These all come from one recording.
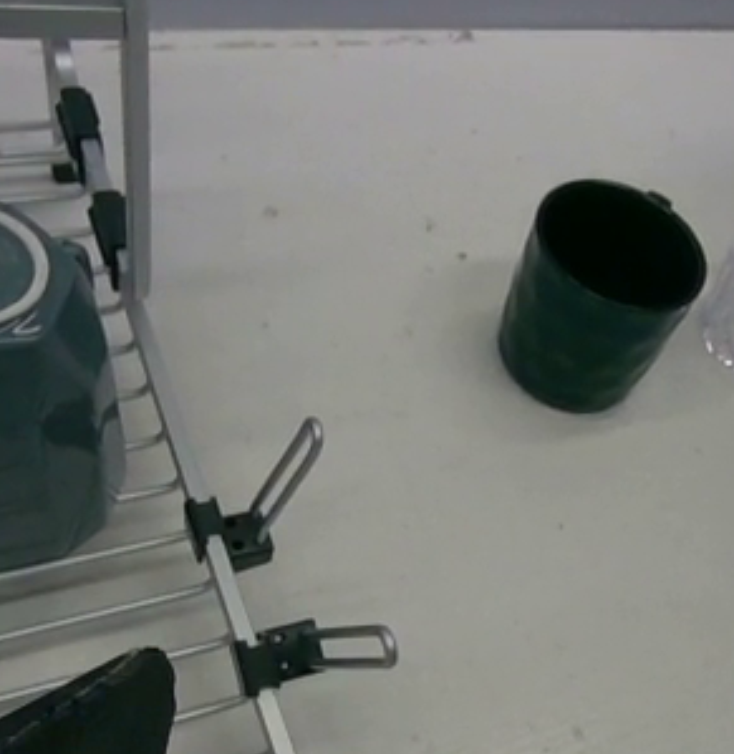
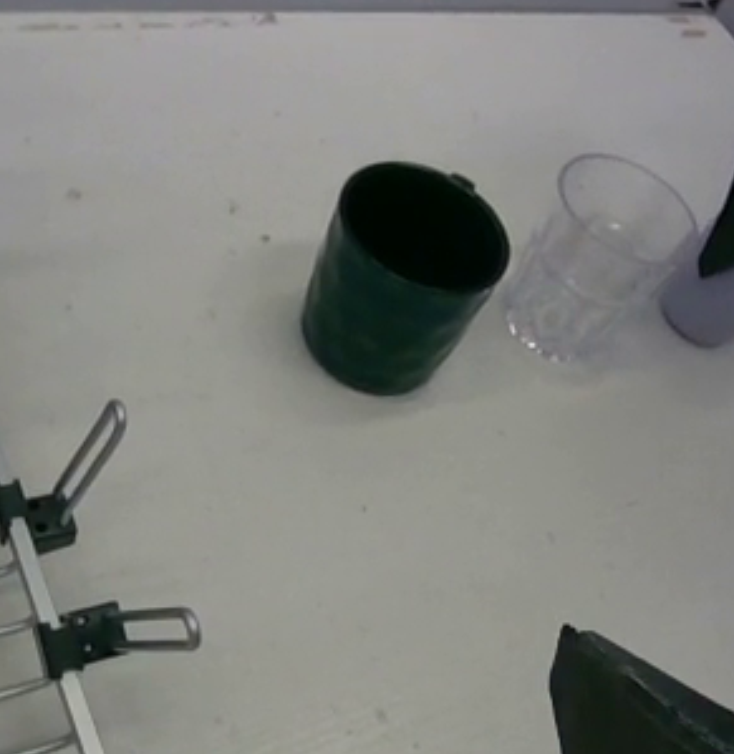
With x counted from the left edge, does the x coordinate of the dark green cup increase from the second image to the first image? Yes.
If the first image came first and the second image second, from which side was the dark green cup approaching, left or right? Right.
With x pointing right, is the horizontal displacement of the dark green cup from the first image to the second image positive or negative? Negative.
